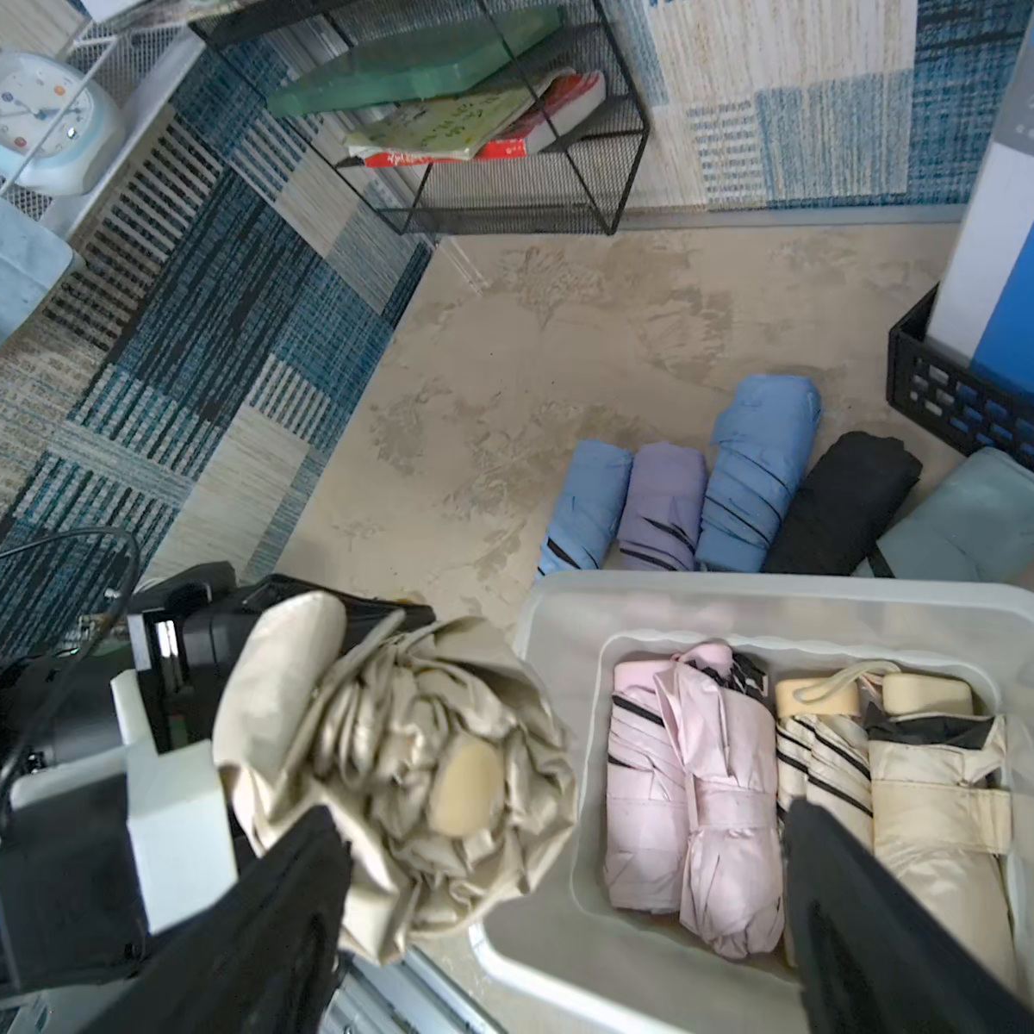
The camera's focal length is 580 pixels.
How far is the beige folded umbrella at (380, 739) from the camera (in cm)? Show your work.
Real size ≈ 9.4 cm
Edges: (296, 597), (485, 915)
Size in pixels = √((485 - 296)² + (915 - 597)²) = 370 px
Depth = focal length · real size / size in pixels = 580 · 9.4 / 370 = 14.7 cm
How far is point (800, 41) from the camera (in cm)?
48.8
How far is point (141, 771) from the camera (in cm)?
15.2
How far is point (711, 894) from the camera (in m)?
0.348
